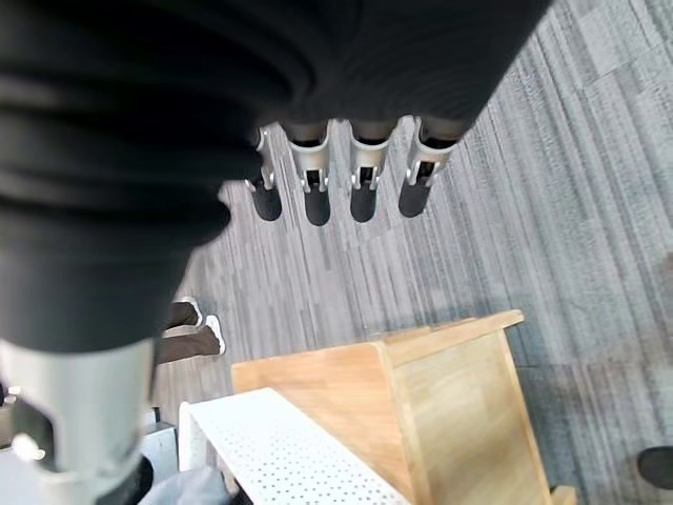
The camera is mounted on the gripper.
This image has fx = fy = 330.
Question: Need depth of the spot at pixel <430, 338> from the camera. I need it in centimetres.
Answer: ~44.6 centimetres

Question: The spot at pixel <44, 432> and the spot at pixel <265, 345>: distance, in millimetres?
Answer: ~1302 millimetres

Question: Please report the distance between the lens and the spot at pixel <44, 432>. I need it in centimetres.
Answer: ~6.8 centimetres

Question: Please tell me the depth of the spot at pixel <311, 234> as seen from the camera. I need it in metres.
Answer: ~1.124 metres

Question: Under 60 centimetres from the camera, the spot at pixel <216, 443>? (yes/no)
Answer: yes

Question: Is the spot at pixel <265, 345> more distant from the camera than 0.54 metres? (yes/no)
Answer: yes

